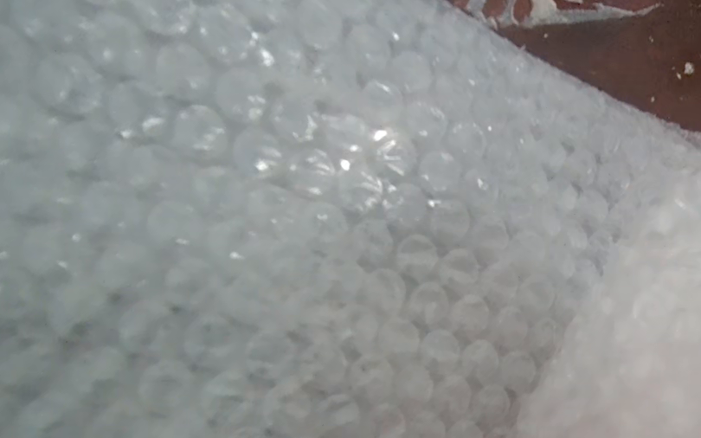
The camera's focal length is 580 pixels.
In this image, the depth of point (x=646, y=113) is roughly 17.8 cm.
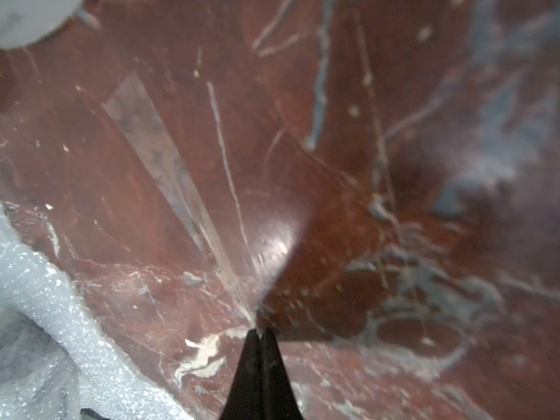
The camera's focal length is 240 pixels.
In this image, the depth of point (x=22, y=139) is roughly 9.1 cm.
